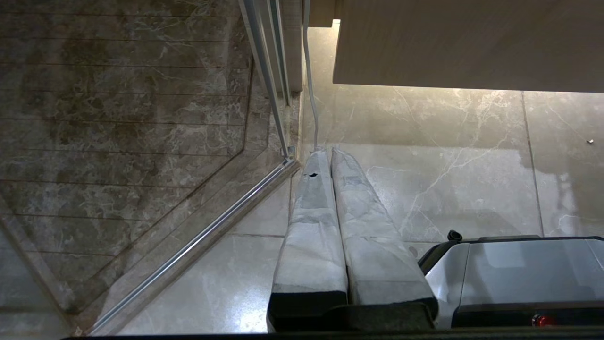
Which is closer to the camera if you compare the point at (x=200, y=29) and the point at (x=23, y=241)?
Answer: point at (x=23, y=241)
Which is closer to the camera if you compare the point at (x=66, y=224) and the point at (x=134, y=61)?
Answer: point at (x=66, y=224)
How much distance separates the camera from the point at (x=47, y=61)? (in millimeters) Leave out the unit.
Answer: 823
i need the depth for the point at (x=57, y=185)
(in millimeters) Leave out the unit.
Answer: 723
Judge whether the point at (x=204, y=88) lies more than 1000 mm away from the camera.
Answer: no
Calculate the distance from the point at (x=57, y=185) to the point at (x=204, y=88). (in millimeters) Leave out the unit.
Answer: 414
